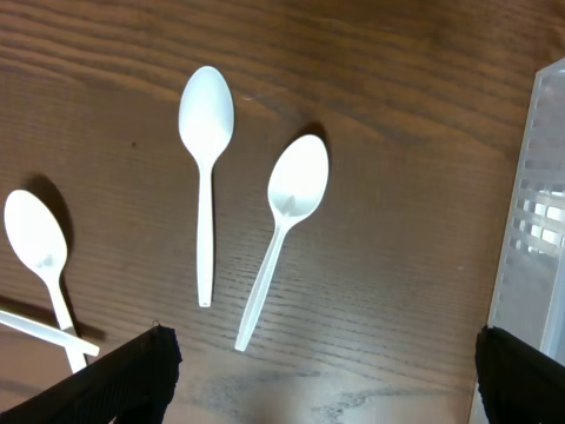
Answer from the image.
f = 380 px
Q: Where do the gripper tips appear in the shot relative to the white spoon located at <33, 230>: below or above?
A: below
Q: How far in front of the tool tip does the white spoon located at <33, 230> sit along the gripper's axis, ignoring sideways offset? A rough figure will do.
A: 0.16 meters
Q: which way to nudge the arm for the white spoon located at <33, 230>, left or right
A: left
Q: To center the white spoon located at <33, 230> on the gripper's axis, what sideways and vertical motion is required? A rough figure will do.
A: left: 0.20 meters and down: 0.05 meters
